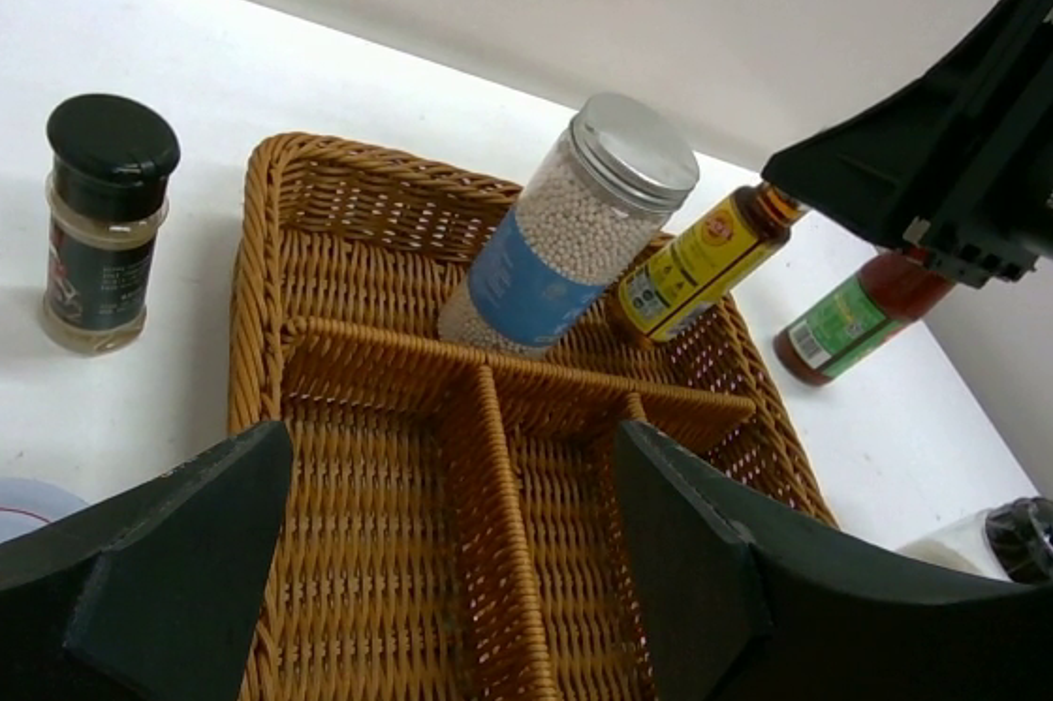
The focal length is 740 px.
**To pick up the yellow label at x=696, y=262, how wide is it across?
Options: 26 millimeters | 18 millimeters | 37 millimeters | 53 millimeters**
37 millimeters

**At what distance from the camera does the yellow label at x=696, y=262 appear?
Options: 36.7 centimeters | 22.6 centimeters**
36.7 centimeters

